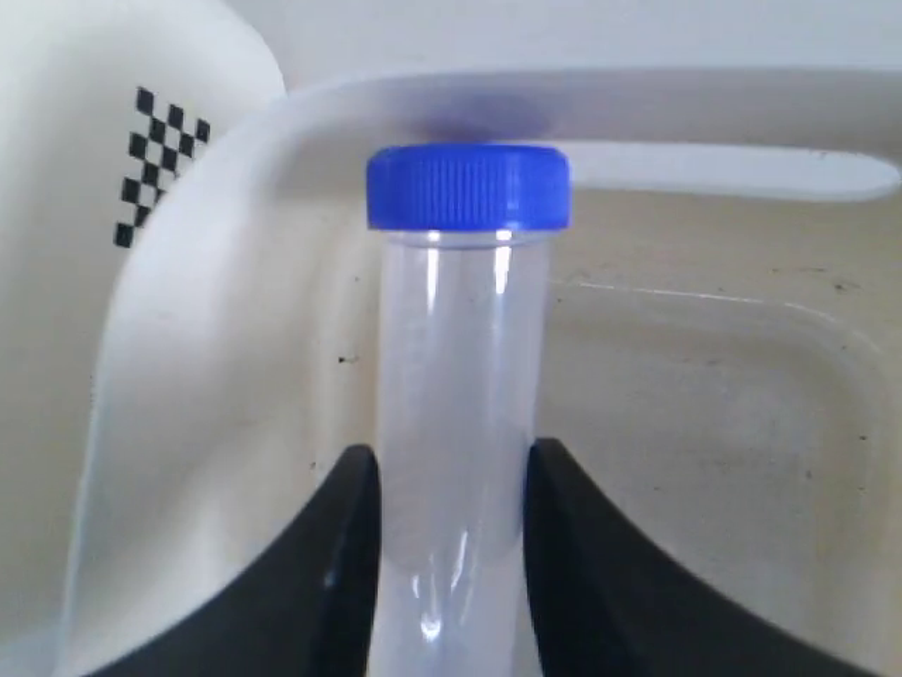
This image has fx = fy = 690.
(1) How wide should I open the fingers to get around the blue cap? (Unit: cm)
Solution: I'd say 1cm.
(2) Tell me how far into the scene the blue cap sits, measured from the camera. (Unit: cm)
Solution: 9cm from the camera.
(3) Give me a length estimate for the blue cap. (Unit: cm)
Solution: It's about 3cm long.
